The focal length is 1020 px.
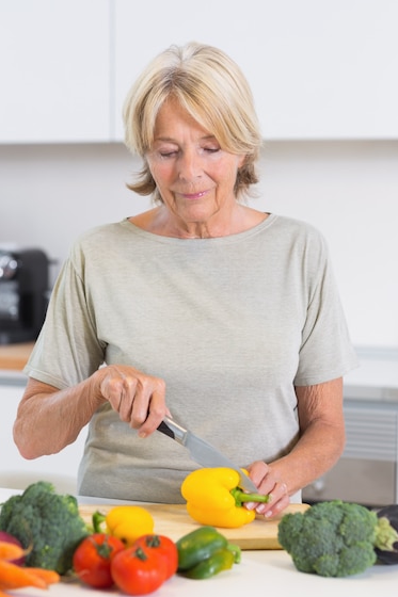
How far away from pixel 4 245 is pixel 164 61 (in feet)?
5.16

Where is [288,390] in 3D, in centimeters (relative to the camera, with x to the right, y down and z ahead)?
(16, 16, 178)

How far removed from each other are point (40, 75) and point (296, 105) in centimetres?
76

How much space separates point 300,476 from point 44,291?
5.57 ft

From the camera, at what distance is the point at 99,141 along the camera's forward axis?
294 centimetres

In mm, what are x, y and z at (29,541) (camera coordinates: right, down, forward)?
(-204, 292, 1236)

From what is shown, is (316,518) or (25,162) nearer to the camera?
(316,518)

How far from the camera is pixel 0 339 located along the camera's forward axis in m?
3.08

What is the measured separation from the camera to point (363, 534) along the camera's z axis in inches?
50.2

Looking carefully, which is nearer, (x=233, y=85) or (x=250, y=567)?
(x=250, y=567)

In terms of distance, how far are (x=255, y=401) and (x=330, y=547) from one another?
1.65ft

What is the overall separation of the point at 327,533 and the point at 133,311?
645 millimetres

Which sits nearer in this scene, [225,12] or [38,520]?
[38,520]

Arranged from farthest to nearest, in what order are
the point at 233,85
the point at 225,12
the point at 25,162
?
the point at 25,162
the point at 225,12
the point at 233,85

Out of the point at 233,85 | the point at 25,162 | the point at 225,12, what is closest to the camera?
the point at 233,85

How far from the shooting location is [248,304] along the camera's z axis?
1.80m

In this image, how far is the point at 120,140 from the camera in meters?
2.92

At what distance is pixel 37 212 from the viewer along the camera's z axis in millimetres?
3398

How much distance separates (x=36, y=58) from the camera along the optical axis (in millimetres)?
2941

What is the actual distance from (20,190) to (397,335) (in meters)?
1.32

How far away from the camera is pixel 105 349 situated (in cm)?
185

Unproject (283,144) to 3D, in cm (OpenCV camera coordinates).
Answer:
(26, -47, 311)

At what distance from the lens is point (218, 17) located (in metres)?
2.75
